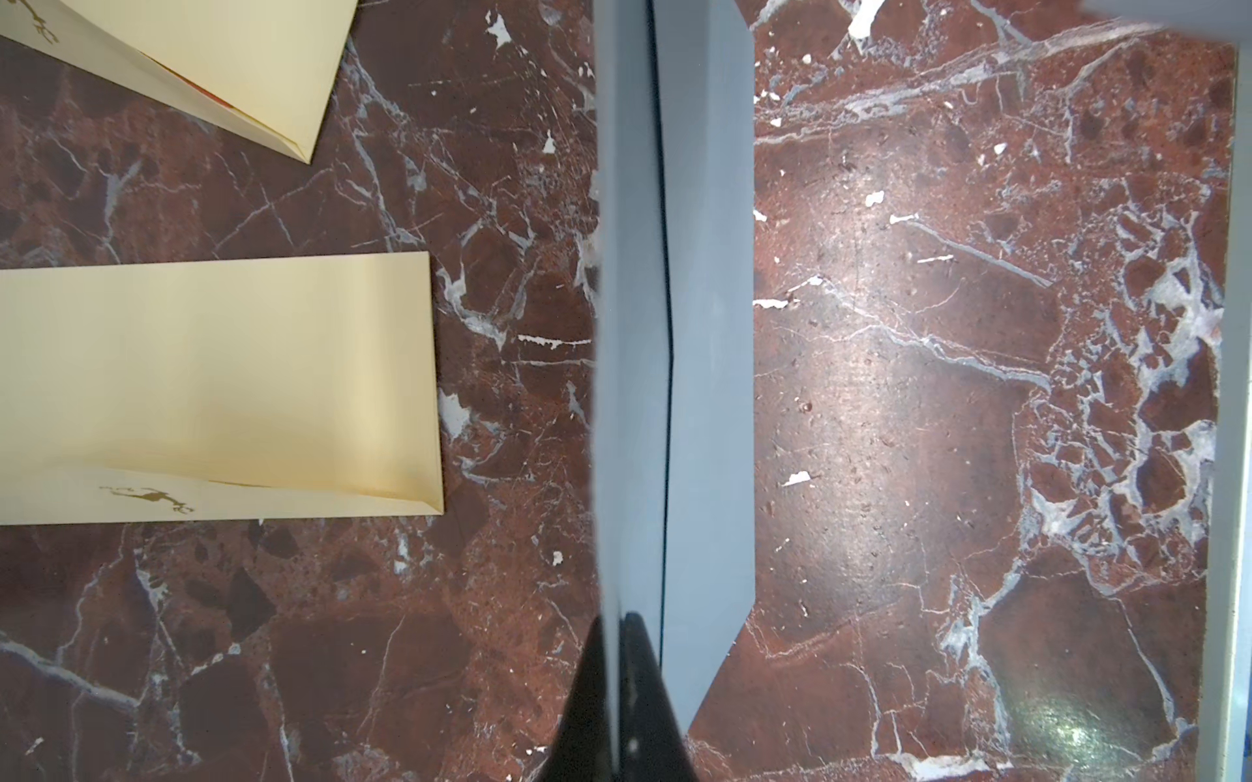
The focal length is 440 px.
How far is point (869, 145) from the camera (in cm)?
18.8
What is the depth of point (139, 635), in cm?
20.7
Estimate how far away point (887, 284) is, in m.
0.191
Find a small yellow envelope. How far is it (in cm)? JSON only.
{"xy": [210, 389], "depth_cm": 19.9}
